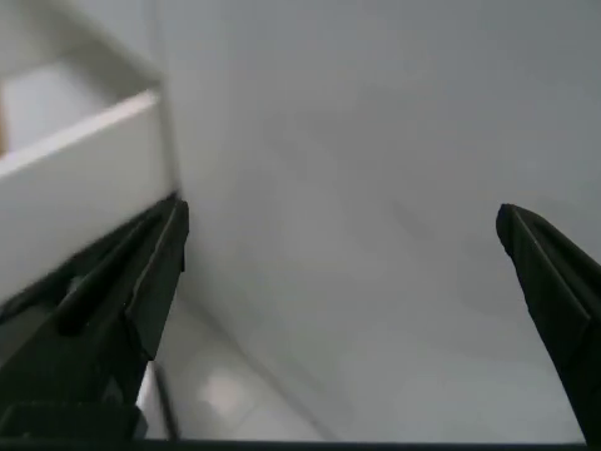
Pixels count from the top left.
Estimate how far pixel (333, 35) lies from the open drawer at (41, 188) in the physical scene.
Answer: 29.7 cm
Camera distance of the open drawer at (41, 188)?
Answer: 35.7 cm
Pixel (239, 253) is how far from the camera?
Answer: 39.3 cm
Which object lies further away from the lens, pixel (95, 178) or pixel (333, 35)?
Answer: pixel (95, 178)
